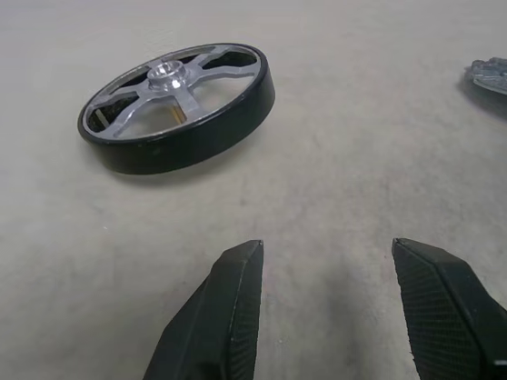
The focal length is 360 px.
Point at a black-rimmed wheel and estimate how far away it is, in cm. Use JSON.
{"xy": [154, 120], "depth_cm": 17.6}
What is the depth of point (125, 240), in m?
0.14
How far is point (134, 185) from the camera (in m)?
0.16
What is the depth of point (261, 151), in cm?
17.7
